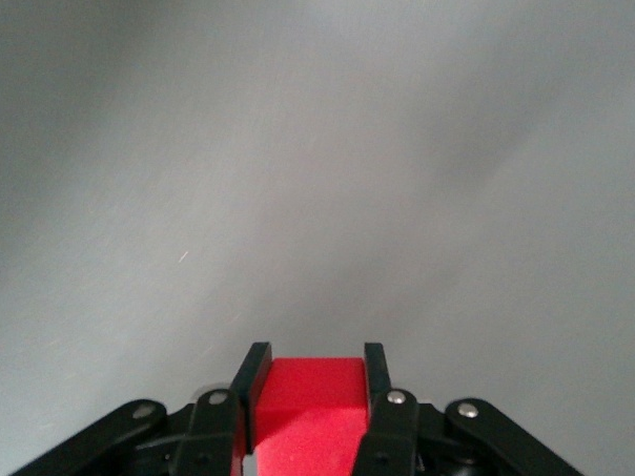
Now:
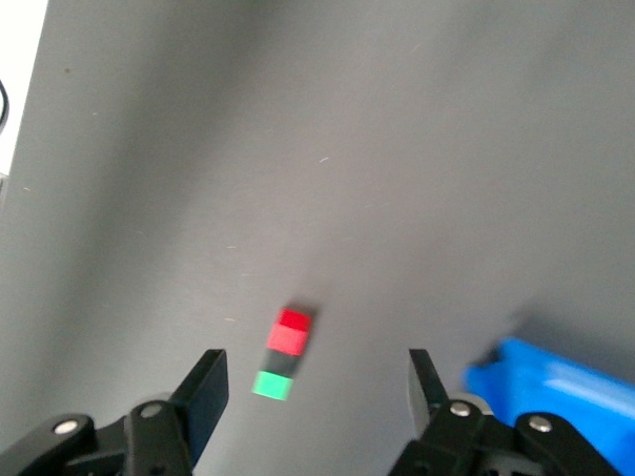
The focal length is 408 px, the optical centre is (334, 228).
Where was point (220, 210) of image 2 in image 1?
[40, 298]
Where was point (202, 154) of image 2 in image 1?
[19, 227]
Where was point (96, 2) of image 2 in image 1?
out of view
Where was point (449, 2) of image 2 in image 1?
[362, 98]
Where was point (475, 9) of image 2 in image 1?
[394, 113]
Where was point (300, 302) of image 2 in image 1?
hidden
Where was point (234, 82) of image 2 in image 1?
[71, 144]
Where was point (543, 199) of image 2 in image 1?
[446, 340]
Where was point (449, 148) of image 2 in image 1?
[343, 269]
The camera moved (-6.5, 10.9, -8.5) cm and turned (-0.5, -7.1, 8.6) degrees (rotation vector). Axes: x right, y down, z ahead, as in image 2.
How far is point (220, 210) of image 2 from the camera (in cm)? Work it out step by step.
Same point in image 1: (40, 298)
Lens distortion: small
With the camera's turn undone = (40, 298) rotated by (0.5, 7.1, -8.6) degrees = (123, 326)
Parallax in y = 326 - 210 = 116 px
Pixels from centre = 326 - 228 = 98 px
Depth = (focal length · move down - pixels from centre · move ahead) / parallax = (408 · 10.9 - 98 · (-8.5)) / 116 = (4447.2 - (-833)) / 116 = 5280.2 / 116 = 45.5 cm
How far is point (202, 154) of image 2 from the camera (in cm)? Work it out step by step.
Same point in image 1: (19, 227)
Lens distortion: small
With the camera's turn undone = (19, 227) rotated by (0.5, 7.1, -8.6) degrees = (96, 263)
Parallax in y = 263 - 154 = 109 px
Pixels from centre = 263 - 228 = 35 px
Depth = (focal length · move down - pixels from centre · move ahead) / parallax = (408 · 10.9 - 35 · (-8.5)) / 109 = (4447.2 - (-297.5)) / 109 = 4744.7 / 109 = 43.5 cm
